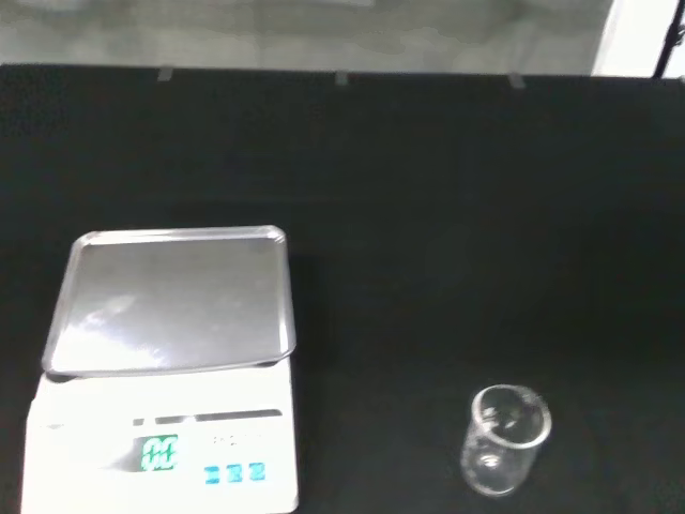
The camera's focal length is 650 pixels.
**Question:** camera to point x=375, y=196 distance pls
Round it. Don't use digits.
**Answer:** seventy-seven centimetres

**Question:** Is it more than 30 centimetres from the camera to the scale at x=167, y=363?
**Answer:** yes

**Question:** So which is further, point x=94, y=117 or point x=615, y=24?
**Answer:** point x=615, y=24

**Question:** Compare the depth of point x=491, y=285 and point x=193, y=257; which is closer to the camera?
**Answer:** point x=193, y=257

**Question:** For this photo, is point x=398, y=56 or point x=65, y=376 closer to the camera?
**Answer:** point x=65, y=376

